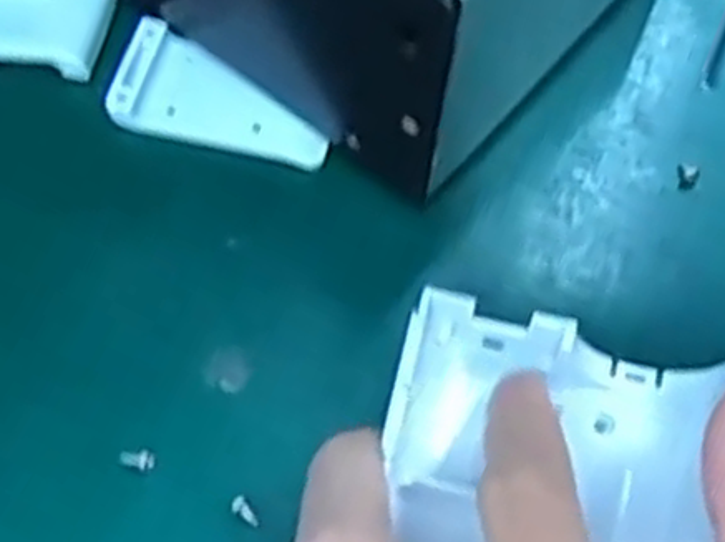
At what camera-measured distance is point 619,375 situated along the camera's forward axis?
0.803 ft

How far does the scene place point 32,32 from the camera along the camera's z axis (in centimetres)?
29.1

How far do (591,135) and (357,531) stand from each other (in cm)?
13.6

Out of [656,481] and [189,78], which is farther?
[189,78]

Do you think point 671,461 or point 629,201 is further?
point 629,201

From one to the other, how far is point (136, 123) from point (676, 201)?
0.137 metres

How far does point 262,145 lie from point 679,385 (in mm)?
115

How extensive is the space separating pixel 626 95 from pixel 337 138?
0.078 metres

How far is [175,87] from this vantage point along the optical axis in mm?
287

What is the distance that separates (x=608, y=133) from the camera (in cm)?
29.0

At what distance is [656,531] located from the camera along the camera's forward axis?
0.750ft

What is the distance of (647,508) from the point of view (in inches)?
9.13

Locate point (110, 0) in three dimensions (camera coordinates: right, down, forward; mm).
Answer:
(-65, -70, 293)

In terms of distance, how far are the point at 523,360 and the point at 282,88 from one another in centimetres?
9.4

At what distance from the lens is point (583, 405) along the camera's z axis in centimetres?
24.4

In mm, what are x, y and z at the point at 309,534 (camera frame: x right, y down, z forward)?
(-9, 47, 201)

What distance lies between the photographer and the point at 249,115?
0.926 feet

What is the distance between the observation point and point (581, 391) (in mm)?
244

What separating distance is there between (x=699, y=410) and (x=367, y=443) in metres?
0.072

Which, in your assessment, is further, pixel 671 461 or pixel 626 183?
pixel 626 183

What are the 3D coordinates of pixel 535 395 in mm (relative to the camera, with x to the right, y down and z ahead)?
(34, 25, 224)
